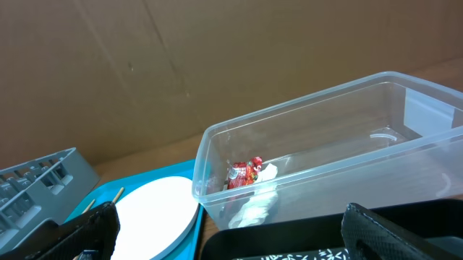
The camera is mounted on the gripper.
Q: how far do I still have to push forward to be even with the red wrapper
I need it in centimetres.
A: 25.9
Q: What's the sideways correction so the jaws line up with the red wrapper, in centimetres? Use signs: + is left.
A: -2.2
